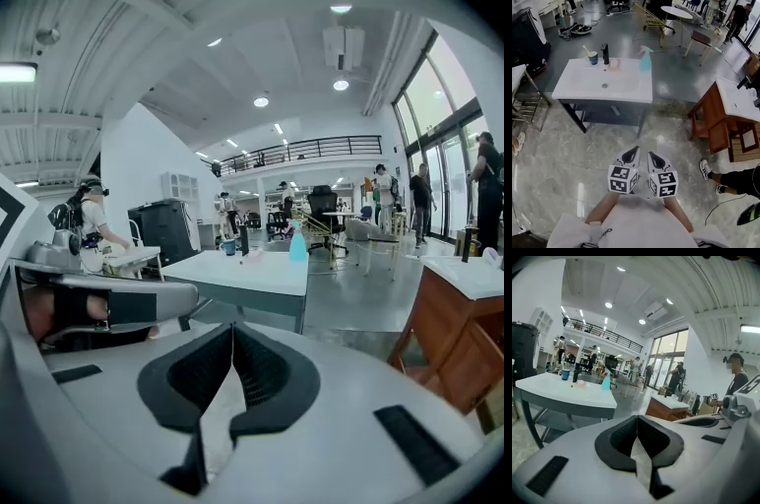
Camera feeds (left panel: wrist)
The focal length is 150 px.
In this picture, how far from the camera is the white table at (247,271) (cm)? 60.1 centimeters
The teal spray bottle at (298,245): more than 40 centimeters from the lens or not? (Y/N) Y
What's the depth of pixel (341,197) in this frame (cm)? 619.8 centimeters
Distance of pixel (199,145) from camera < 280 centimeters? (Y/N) N
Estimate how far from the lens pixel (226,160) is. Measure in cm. 647.7 centimeters
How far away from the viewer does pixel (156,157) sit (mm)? 2400 millimeters
